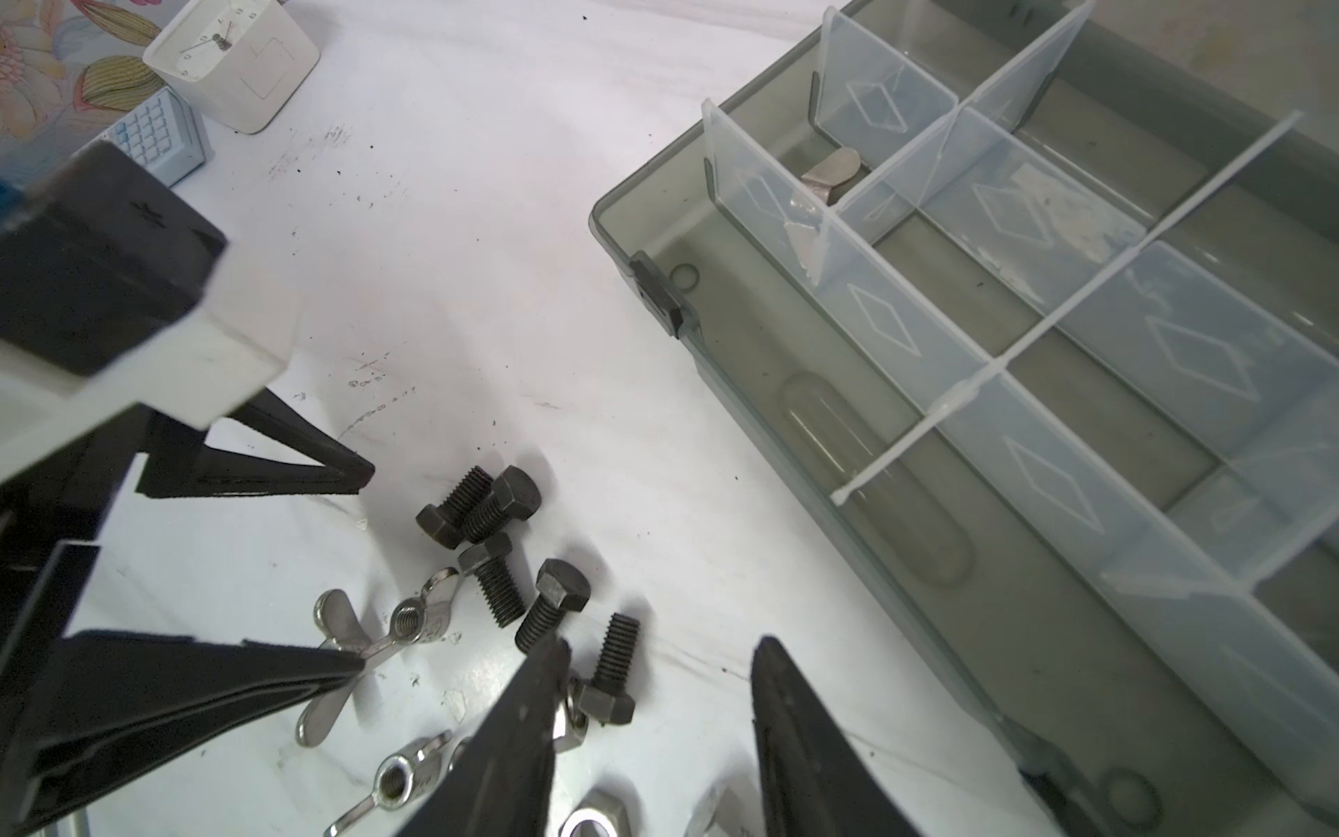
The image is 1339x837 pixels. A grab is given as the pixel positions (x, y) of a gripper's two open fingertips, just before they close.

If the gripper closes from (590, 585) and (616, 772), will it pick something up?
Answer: No

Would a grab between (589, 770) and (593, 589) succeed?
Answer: No

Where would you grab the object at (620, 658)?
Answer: [[561, 756], [642, 596]]

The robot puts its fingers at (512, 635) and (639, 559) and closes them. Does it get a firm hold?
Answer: Yes

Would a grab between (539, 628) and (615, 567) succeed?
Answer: Yes

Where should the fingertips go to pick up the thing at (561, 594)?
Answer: [[545, 620], [594, 550]]

